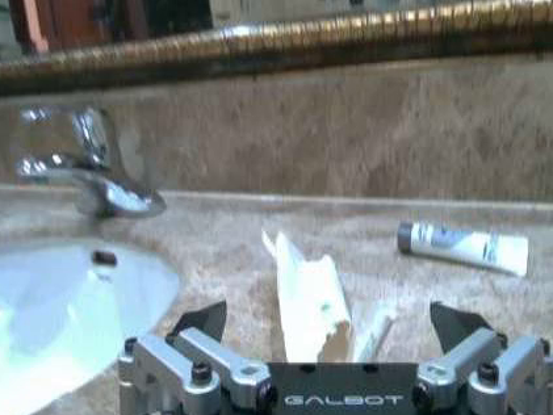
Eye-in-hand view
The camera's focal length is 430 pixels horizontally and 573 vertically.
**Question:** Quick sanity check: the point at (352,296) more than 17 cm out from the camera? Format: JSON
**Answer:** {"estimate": true}

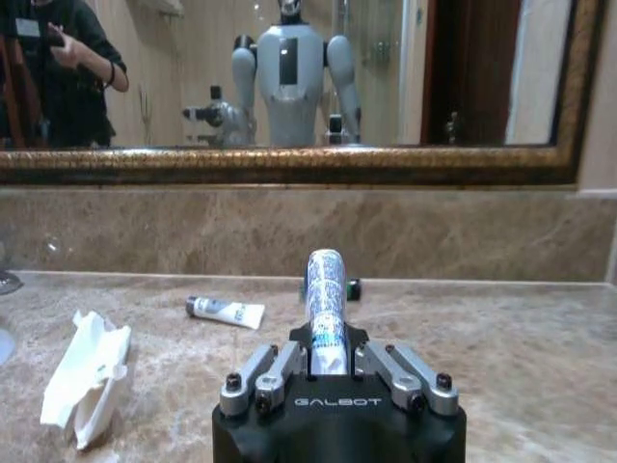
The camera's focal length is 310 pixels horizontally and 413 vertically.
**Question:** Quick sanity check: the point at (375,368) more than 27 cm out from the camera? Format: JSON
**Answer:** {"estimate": false}

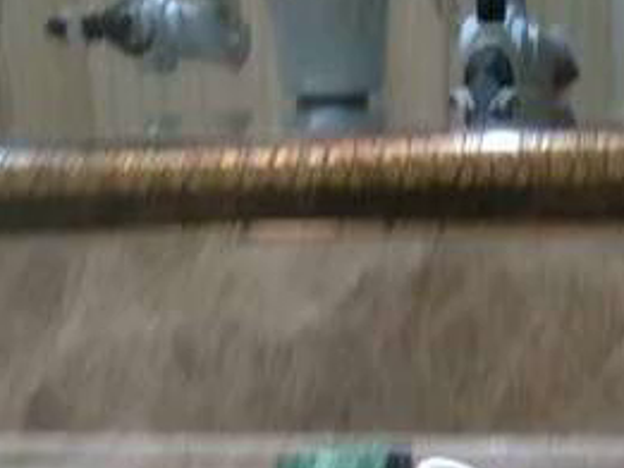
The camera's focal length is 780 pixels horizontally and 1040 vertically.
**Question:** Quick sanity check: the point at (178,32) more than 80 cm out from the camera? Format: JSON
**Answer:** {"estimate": true}

